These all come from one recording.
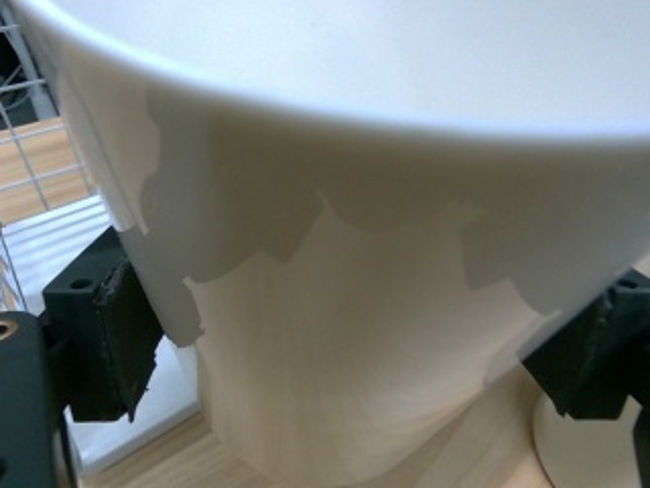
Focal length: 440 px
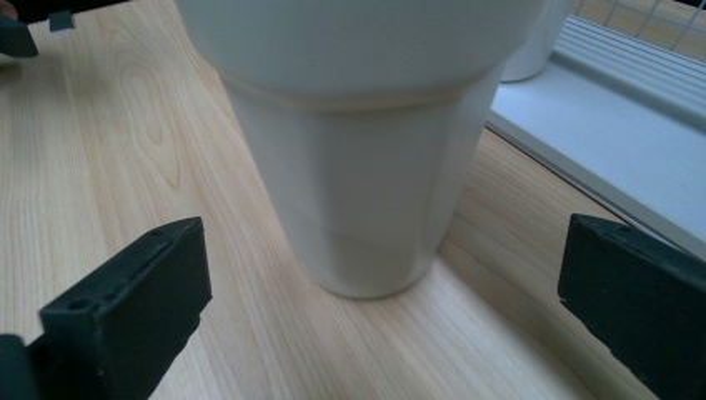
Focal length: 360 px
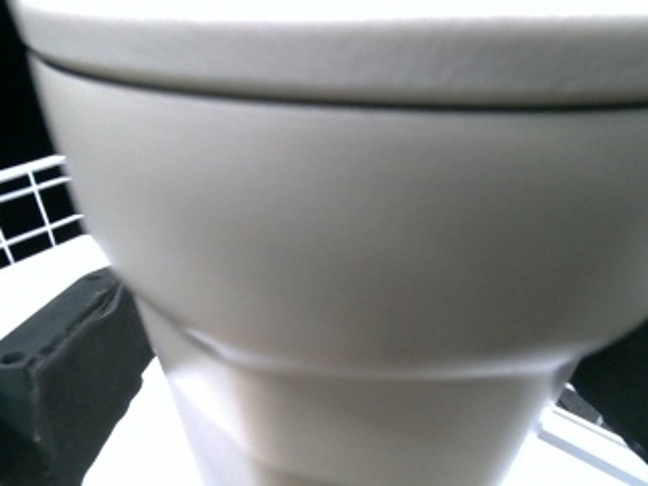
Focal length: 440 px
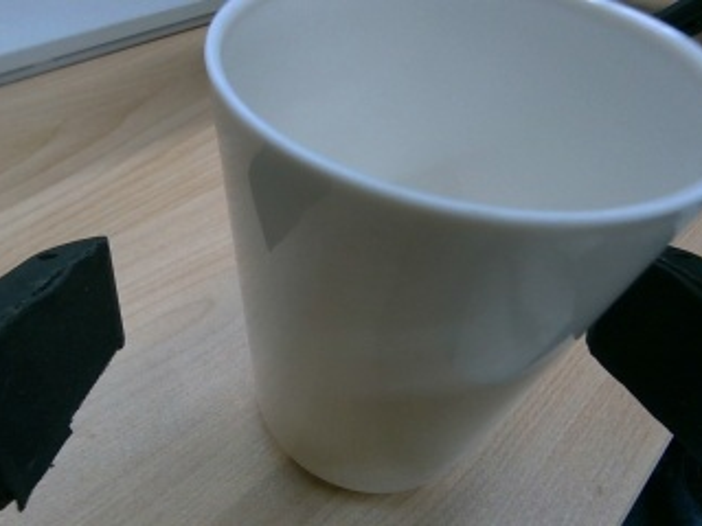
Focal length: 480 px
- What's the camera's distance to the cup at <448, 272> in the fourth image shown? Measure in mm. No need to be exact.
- approx. 57 millimetres
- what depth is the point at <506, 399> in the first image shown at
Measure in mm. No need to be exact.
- approx. 200 millimetres
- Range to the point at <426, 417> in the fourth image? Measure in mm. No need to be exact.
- approx. 88 millimetres
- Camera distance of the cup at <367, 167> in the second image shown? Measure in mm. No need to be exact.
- approx. 94 millimetres
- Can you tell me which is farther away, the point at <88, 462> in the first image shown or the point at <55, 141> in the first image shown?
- the point at <55, 141> in the first image shown
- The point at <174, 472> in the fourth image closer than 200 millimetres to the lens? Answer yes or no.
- yes
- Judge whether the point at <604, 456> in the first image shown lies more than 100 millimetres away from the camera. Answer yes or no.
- yes
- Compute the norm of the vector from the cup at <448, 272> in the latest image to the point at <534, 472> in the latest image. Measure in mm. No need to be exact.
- approx. 105 millimetres
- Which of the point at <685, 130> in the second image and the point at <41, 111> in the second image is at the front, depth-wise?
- the point at <685, 130> in the second image
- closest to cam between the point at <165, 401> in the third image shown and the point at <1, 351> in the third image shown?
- the point at <1, 351> in the third image shown
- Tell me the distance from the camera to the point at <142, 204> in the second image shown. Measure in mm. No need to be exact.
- approx. 203 millimetres
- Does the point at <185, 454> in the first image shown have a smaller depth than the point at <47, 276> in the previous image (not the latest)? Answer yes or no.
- yes
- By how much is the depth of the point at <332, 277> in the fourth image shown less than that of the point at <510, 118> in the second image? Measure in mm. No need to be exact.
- 151 millimetres
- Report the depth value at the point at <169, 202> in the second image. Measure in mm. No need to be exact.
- approx. 203 millimetres
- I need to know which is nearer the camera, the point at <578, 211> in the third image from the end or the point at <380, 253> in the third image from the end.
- the point at <380, 253> in the third image from the end
